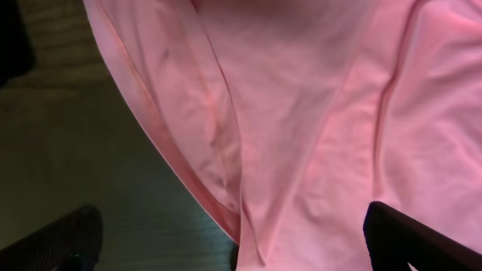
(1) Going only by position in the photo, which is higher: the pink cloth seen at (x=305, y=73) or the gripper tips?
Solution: the pink cloth seen at (x=305, y=73)
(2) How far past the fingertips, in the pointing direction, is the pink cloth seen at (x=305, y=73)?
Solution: 5.3 inches
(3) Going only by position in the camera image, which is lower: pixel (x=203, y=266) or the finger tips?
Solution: pixel (x=203, y=266)
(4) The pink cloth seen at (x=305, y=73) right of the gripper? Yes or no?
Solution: yes
